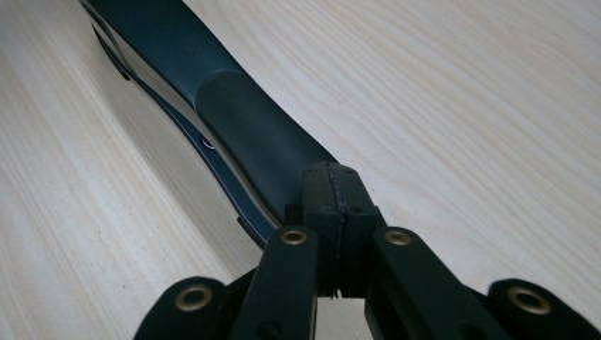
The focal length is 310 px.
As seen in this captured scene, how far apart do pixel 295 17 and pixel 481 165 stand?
17.6cm

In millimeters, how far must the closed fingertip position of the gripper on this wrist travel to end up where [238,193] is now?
75

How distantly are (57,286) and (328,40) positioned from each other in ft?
0.772

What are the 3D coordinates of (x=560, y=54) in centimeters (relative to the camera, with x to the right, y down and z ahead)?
(20.6, -9.1, 24.2)

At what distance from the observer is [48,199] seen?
0.183 metres

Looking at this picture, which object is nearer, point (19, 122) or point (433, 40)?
point (19, 122)

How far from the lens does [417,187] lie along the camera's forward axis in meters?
0.195

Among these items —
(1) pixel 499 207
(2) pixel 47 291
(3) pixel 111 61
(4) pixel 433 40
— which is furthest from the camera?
(4) pixel 433 40

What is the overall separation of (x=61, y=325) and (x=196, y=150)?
0.379ft

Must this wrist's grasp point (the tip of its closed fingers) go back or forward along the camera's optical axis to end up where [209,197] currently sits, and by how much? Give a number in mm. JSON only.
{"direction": "forward", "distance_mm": 75}

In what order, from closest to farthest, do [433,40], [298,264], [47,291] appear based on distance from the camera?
[298,264] → [47,291] → [433,40]

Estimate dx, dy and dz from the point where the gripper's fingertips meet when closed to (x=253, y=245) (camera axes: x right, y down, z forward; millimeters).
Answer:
(-36, 37, 65)

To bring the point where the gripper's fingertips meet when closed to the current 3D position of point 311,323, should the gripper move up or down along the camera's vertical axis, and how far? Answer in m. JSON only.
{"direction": "down", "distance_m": 0.019}

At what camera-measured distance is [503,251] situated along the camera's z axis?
18.2 centimetres

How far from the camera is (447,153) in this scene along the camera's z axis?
0.673 ft

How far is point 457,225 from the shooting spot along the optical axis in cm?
18.7

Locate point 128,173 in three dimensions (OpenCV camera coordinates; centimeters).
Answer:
(-10.7, 0.2, 19.1)

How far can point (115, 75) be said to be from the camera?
0.217m

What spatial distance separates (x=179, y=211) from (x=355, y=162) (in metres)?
0.113

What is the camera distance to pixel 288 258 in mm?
66

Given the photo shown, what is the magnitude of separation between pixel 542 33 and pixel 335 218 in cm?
28.2

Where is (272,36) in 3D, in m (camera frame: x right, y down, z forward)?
(-0.021, -0.103, 0.237)

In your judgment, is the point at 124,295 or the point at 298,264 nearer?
the point at 298,264

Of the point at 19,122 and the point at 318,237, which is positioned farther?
the point at 19,122

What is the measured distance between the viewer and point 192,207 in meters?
0.185

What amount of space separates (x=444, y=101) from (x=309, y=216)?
0.183 metres

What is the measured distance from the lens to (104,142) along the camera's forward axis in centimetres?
19.8
